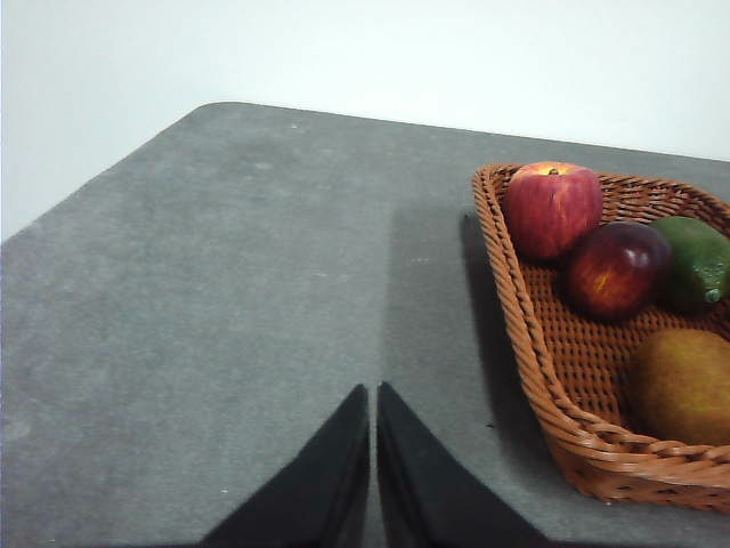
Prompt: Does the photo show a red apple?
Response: yes

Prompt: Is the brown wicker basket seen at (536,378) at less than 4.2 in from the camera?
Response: no

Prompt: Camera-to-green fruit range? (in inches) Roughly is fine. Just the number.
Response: 13

